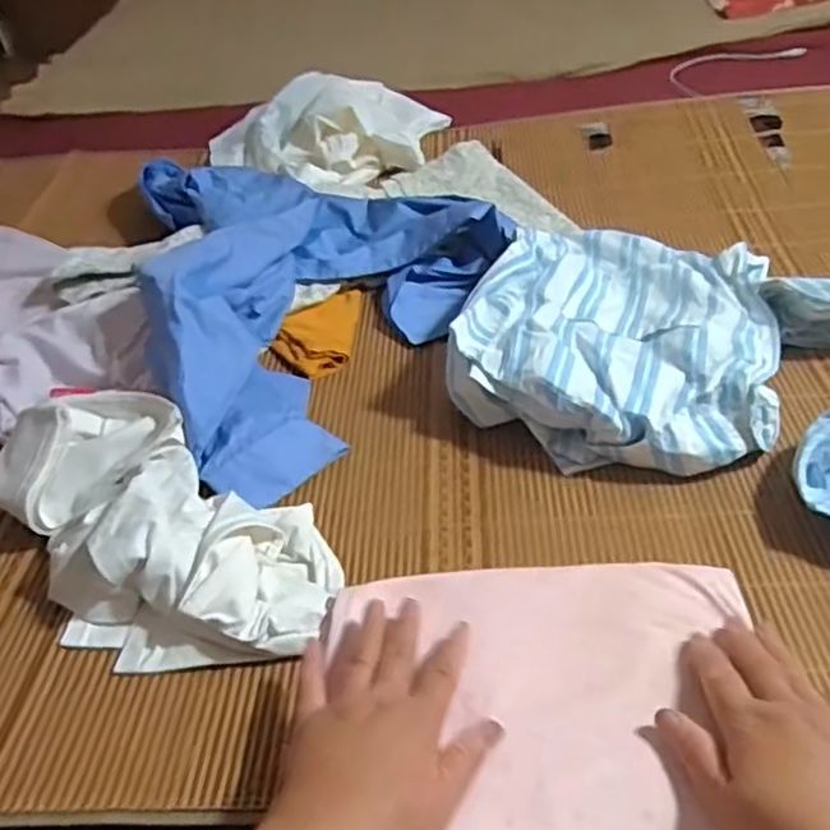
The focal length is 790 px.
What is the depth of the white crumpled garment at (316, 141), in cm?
114.1
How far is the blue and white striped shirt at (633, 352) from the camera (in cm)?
73.8
